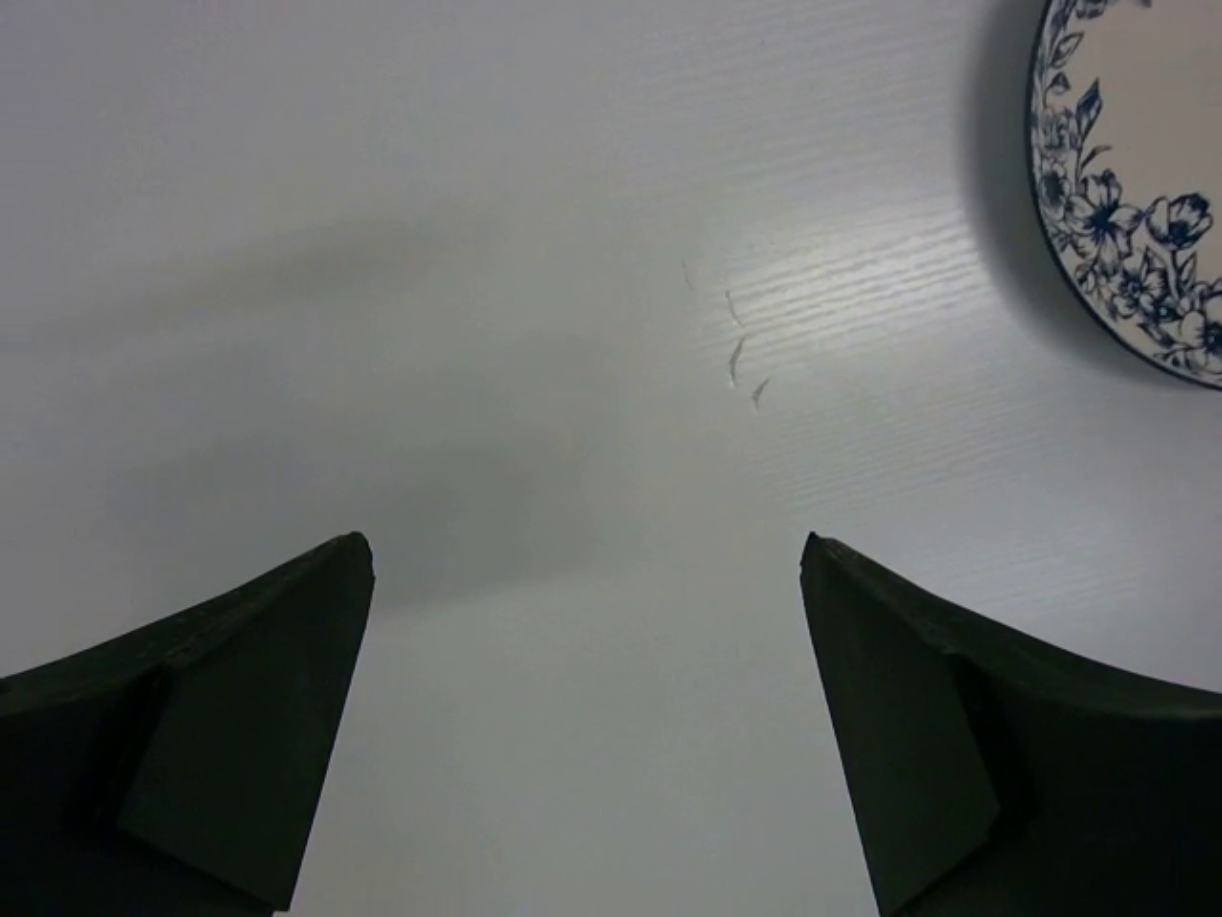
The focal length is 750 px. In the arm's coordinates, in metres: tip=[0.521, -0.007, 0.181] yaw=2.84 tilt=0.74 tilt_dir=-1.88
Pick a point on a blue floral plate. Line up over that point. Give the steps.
Blue floral plate: at (1127, 71)
Where the gripper would land: (596, 453)
Offset right in the picture ≈ 0.199 m
Offset up in the picture ≈ 0.142 m
Picture right, in the arm's axes = (cos(yaw), sin(yaw)) = (cos(2.84), sin(2.84)) = (-0.955, 0.297)
Picture up, in the arm's axes = (-sin(yaw), cos(yaw)) = (-0.297, -0.955)
Move = offset right * picture right + offset up * picture up = 0.199 * (-0.955, 0.297) + 0.142 * (-0.297, -0.955) = (-0.232, -0.077) m
Target = tip + move = (0.521, -0.007) + (-0.232, -0.077) = (0.289, -0.084) m
Distance to move = sqrt((-0.232)^2 + (-0.077)^2) = 0.244 m
Lined up already (within 0.02 m)? 0.244 >= 0.02, so no
